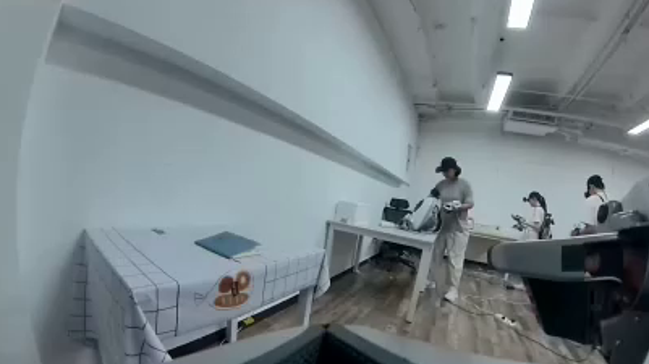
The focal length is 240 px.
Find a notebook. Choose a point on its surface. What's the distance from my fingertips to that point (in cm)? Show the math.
Where the fingertips would meet: at (346, 322), depth ≈ 11.0 cm
Notebook: at (232, 246), depth ≈ 82.1 cm
Ahead = object depth - fingertip depth = 82.1 - 11.0 = 71.1 cm
Right of the fingertips ≈ -35.0 cm
Down from the fingertips ≈ 7.6 cm
Distance = √(ahead² + right² + down²) = √(71.1² + (-35.0)² + 7.6²) = 79.6 cm
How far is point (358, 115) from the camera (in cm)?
222.7
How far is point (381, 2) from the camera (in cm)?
211.2
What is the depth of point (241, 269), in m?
0.68
